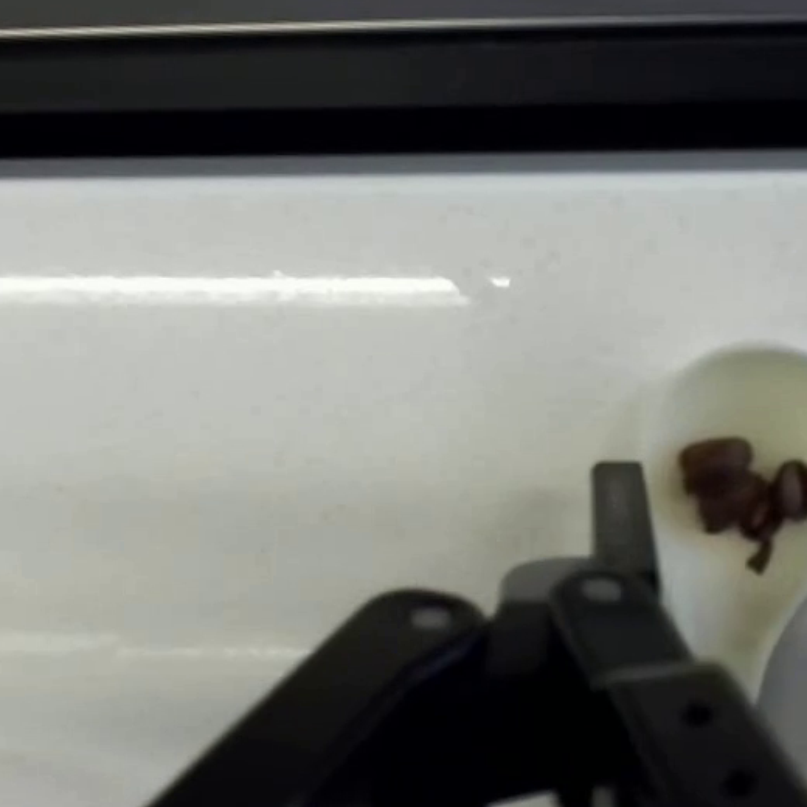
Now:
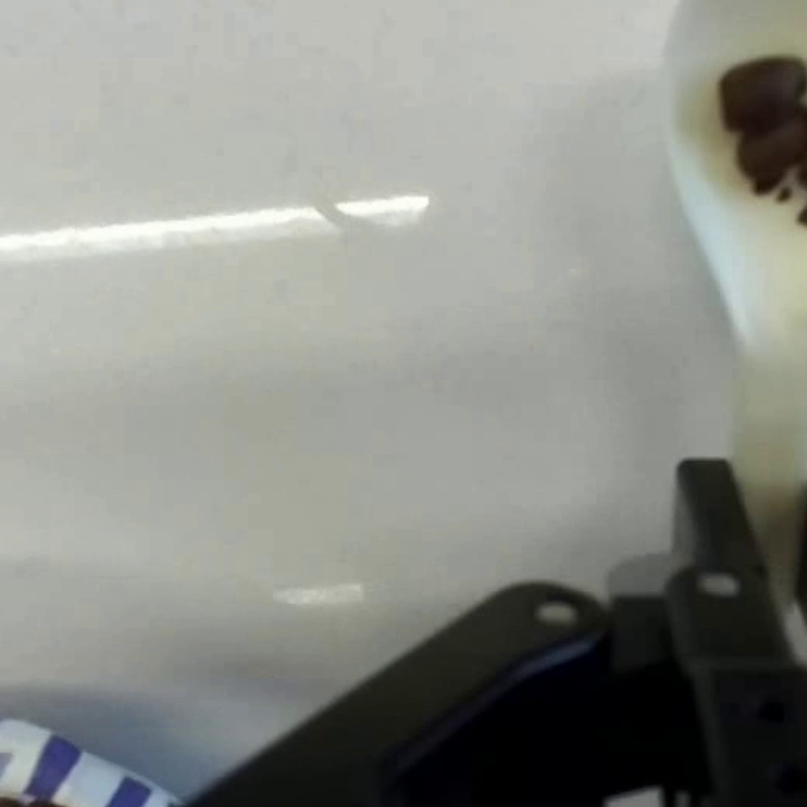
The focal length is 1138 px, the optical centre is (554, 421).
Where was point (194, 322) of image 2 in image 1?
[187, 569]
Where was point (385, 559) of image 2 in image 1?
hidden
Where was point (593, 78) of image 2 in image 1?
[554, 405]
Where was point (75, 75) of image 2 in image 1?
[107, 359]
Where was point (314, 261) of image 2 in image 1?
[296, 530]
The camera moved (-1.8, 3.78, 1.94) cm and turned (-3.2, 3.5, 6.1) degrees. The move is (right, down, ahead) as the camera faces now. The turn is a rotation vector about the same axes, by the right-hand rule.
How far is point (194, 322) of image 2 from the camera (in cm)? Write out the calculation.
In image 1: (187, 569)
Lens distortion: small
Corrected for the turn = (187, 569) rotated by (3.2, -3.5, -6.1) degrees = (126, 550)
Parallax in y = 550 − 322 = 228 px
Pixels from centre = 550 − 421 = 129 px
Depth = (focal length × move down − pixels from centre × move ahead) ÷ parallax = (1138 × 3.78 − 129 × 1.94) ÷ 228 = (4301.64 − 250.26) ÷ 228 = 4051.38 ÷ 228 = 17.8 cm
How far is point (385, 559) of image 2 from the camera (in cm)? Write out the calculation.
In image 1: hidden, so can't triangulate
Depth by eye ≈ 19.2 cm
